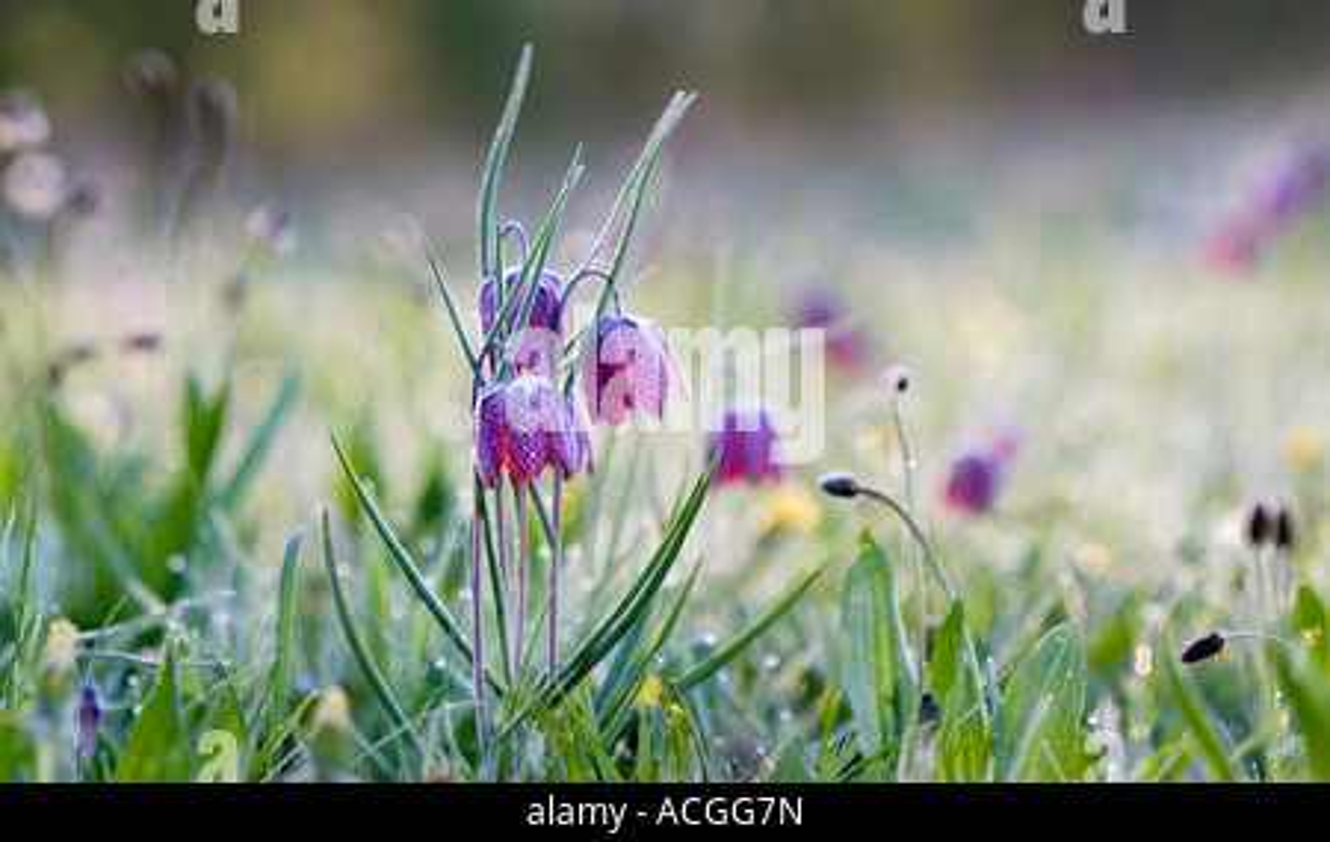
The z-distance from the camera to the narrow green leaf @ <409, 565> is 838 millimeters.
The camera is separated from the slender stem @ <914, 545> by 952 millimeters.
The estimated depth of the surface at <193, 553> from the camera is 1124 millimeters.
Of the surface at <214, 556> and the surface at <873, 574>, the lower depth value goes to the surface at <873, 574>.
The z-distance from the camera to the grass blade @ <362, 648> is 876 millimeters.
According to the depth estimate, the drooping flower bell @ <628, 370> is 838 millimeters from the camera.
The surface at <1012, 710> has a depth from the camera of 900 millimeters.
